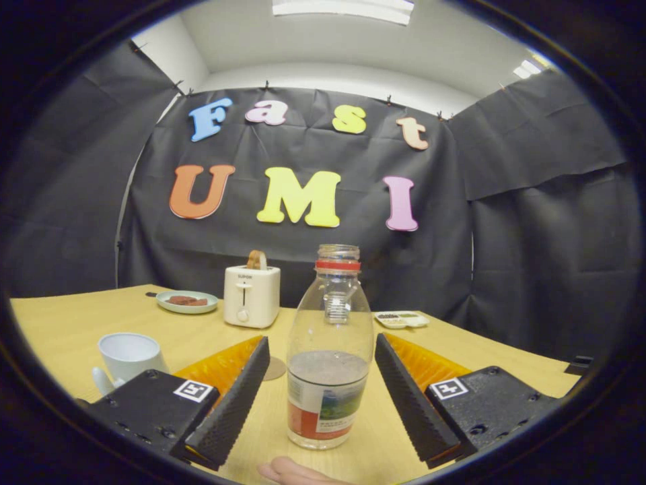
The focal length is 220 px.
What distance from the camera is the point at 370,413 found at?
0.588 feet

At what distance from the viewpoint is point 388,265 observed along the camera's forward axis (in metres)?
0.91

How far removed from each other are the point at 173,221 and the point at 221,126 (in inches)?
24.85

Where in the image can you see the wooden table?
(85, 323)

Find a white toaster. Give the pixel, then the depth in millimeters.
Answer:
[251, 295], 466 millimeters

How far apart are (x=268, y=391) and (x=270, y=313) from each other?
0.915 feet

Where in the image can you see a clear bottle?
(329, 351)

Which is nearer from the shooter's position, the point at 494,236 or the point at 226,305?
the point at 226,305

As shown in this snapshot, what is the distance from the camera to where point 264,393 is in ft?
0.69

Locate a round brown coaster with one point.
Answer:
(274, 368)

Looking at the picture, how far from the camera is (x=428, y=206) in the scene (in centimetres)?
100.2

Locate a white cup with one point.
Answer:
(130, 356)

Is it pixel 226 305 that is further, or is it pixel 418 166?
pixel 418 166

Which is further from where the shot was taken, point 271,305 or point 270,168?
point 270,168

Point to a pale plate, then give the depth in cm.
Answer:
[187, 302], 53.3 cm

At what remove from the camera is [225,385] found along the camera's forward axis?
2.94 inches

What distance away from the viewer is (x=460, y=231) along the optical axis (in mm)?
986

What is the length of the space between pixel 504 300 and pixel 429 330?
61.1 cm

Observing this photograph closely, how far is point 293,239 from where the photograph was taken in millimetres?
872

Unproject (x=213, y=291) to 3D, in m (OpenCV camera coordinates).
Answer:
(-0.434, 0.218, 0.780)

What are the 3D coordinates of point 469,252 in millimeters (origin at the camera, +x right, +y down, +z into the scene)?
(770, 51, 978)

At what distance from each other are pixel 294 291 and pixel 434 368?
773mm

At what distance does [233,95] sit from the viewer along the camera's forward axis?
38.90 inches
